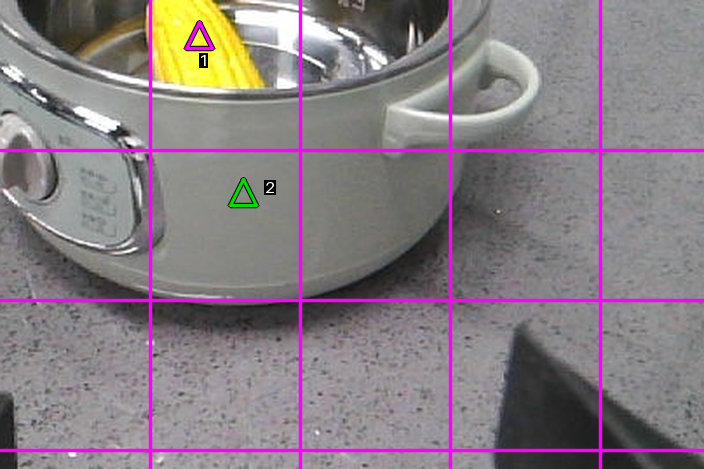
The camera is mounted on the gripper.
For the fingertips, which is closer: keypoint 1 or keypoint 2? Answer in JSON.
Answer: {"result": "keypoint 2"}
